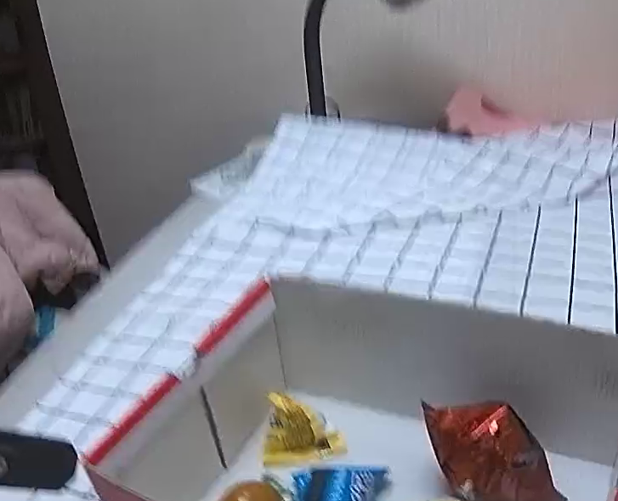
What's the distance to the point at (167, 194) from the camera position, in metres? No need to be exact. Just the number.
1.38
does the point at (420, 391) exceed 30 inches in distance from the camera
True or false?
false
